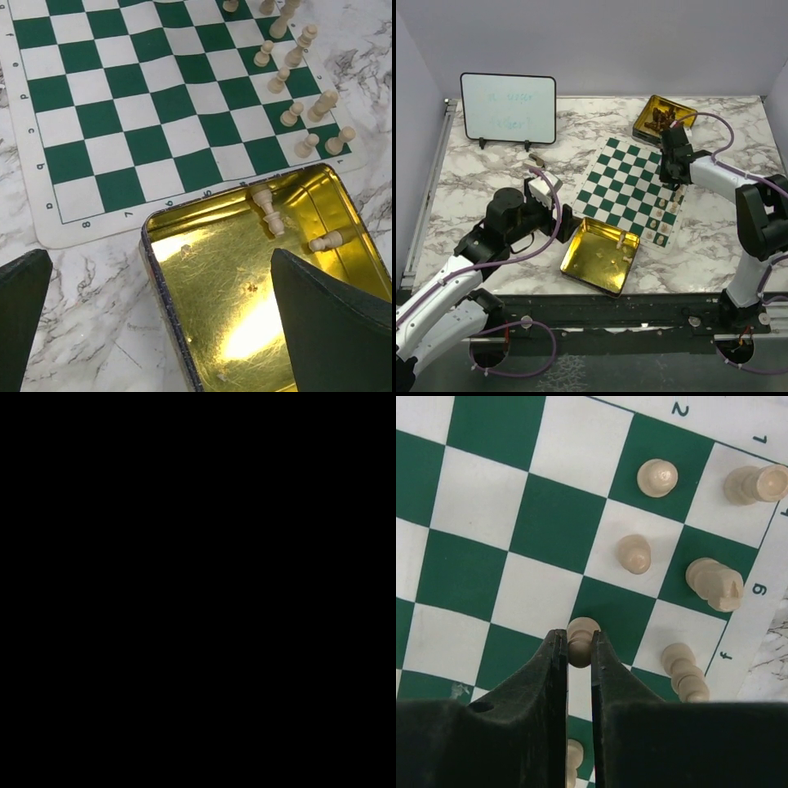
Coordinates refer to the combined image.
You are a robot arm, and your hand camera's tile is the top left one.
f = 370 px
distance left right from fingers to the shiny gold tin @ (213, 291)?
Taken left-right from the claw, the shiny gold tin @ (213, 291) is located 3.8 centimeters right.

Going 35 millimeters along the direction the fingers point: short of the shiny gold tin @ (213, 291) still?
Yes

